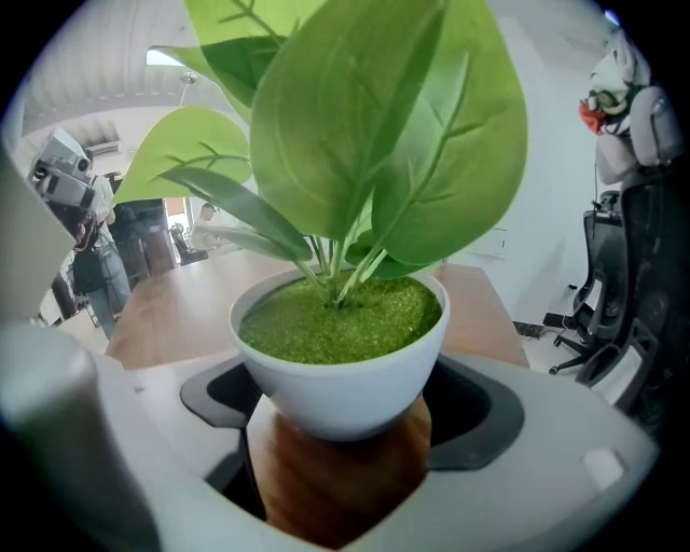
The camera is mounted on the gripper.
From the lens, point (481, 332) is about 5.3 inches away.
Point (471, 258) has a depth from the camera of 38.8 inches.
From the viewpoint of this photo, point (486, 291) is 8.1 inches away.
